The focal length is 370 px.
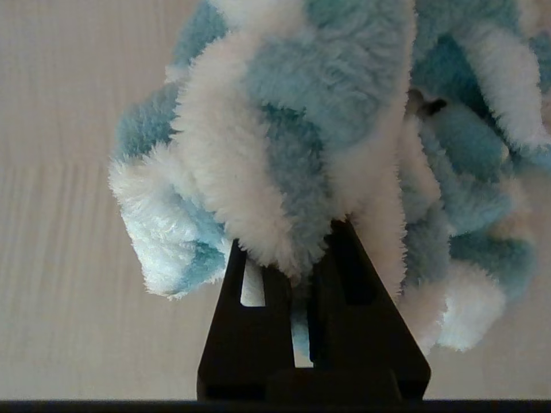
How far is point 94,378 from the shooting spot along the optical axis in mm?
232

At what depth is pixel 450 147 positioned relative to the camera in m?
0.191

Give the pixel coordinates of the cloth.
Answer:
[306, 131]

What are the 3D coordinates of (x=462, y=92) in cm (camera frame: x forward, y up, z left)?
(20.4, 6.3, -10.2)

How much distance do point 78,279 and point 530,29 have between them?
0.309 metres

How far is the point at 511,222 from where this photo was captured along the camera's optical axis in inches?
7.57

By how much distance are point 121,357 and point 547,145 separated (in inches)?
10.69

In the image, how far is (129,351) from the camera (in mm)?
230

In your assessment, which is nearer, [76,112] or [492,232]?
[492,232]

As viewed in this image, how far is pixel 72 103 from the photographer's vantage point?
25.8 cm

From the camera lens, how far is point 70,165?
0.253 metres

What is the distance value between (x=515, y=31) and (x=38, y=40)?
0.317 meters

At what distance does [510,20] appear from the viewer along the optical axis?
0.642 ft

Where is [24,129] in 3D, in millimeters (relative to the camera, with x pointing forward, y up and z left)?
(262, 57, 186)

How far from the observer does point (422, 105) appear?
0.204 m

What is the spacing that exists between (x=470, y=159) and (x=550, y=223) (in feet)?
0.183

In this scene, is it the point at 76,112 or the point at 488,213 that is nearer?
the point at 488,213
